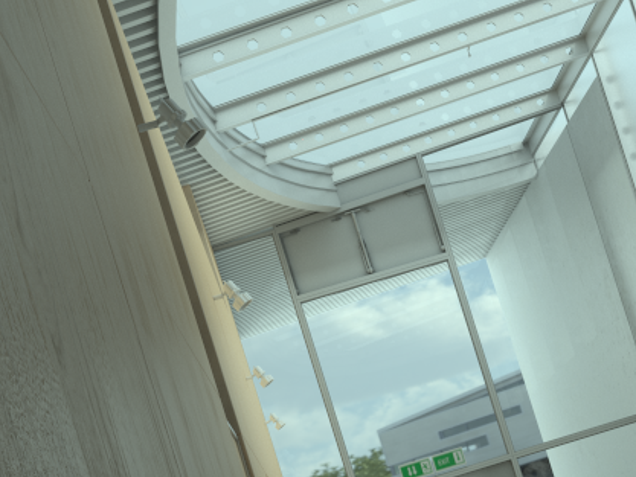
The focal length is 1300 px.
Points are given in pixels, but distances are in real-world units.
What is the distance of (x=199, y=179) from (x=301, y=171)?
8.71 ft

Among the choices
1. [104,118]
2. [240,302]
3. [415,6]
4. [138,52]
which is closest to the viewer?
[104,118]

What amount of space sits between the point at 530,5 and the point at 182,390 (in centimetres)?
1156

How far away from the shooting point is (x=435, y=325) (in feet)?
52.9

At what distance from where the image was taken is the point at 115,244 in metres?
2.02

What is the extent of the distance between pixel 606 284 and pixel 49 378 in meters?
15.7

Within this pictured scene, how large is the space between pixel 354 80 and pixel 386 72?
1.06ft

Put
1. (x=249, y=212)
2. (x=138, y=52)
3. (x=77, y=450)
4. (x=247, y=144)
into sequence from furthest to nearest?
(x=249, y=212), (x=247, y=144), (x=138, y=52), (x=77, y=450)

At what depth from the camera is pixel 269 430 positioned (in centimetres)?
1581

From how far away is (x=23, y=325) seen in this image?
3.18ft

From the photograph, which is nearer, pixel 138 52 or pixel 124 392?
pixel 124 392

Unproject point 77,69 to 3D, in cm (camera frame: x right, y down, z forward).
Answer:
(-42, -28, 244)

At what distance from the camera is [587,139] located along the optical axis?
1599cm

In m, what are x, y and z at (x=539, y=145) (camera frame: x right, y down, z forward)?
(2.79, -1.14, 16.71)

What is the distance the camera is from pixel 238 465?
390cm

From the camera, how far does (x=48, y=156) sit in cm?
151

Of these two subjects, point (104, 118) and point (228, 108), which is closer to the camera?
point (104, 118)

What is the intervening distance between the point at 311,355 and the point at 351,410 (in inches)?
32.6

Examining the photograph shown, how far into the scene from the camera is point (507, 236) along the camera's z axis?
53.8 feet

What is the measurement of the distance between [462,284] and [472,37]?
382 cm

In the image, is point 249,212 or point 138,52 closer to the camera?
point 138,52

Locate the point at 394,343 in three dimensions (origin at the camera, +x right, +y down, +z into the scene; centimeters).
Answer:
(94, 129, 1608)

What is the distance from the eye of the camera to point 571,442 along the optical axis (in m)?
15.8
